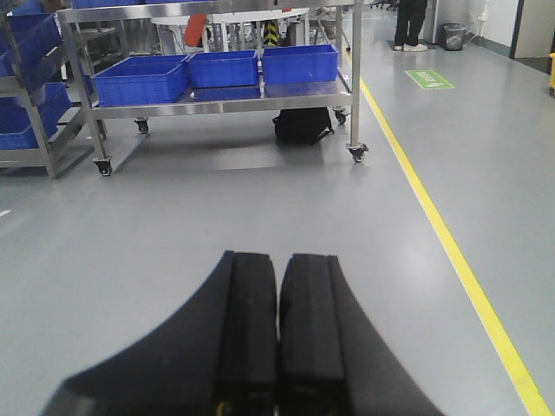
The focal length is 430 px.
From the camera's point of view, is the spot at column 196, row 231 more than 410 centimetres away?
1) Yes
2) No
2
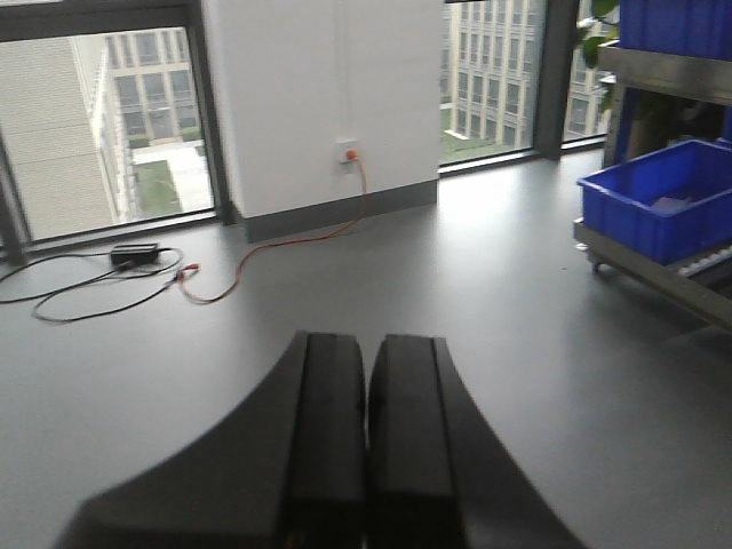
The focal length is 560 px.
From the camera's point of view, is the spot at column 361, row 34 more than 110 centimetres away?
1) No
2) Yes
2
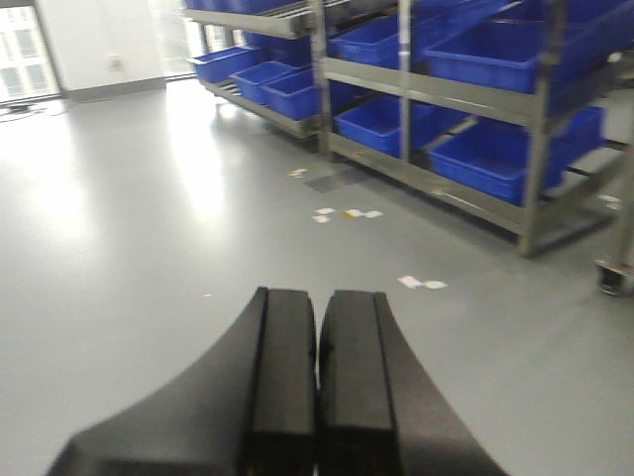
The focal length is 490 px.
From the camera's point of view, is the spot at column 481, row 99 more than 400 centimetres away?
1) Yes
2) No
2
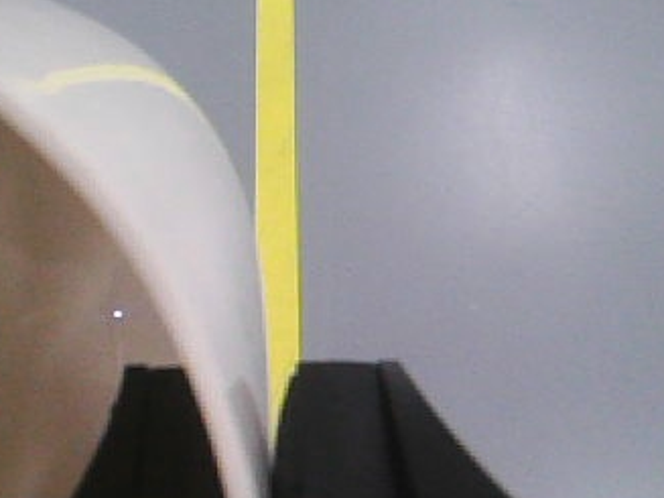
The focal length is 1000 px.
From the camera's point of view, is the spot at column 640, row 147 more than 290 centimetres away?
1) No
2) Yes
1
